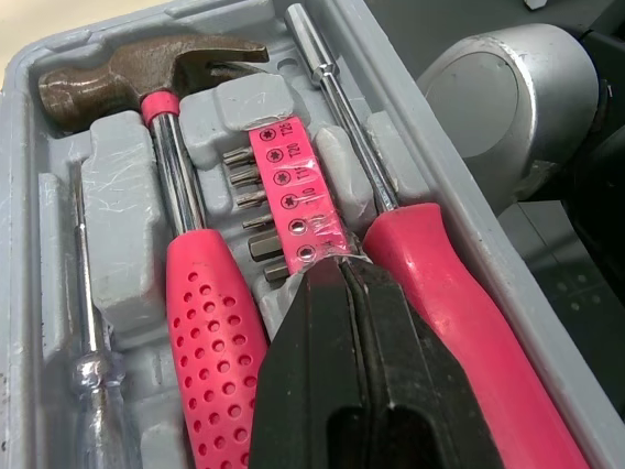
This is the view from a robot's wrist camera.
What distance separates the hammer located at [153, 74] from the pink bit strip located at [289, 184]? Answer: 0.06 m
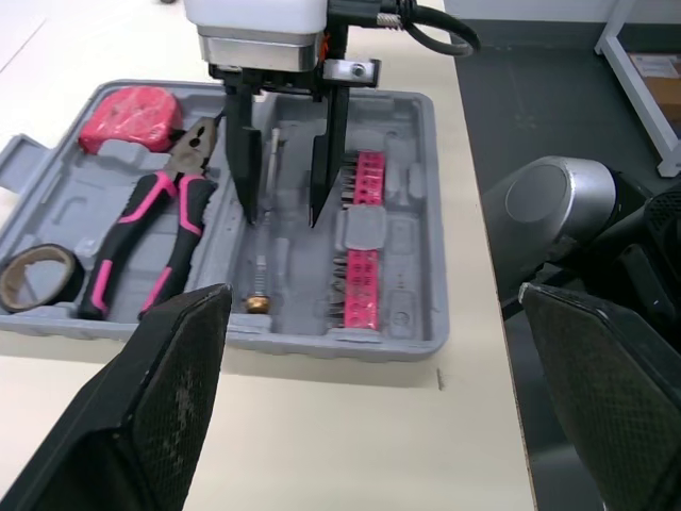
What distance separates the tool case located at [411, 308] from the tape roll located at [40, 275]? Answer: 0.20 m
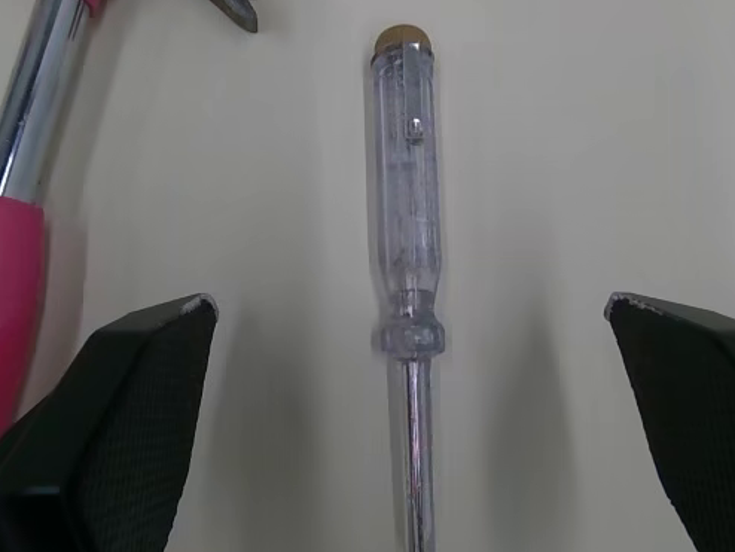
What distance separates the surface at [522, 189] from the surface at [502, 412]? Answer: 0.05 m
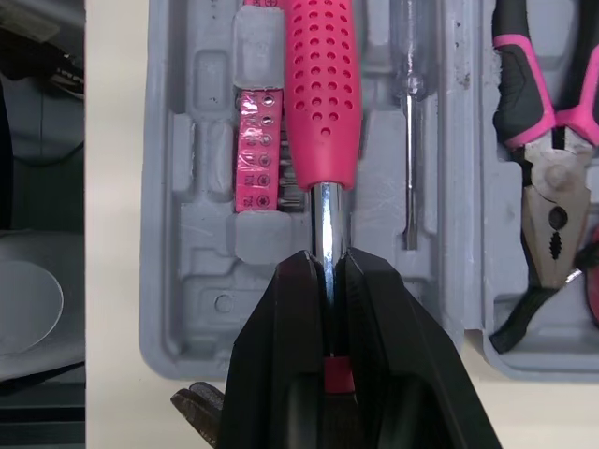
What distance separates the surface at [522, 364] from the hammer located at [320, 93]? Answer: 0.13 m
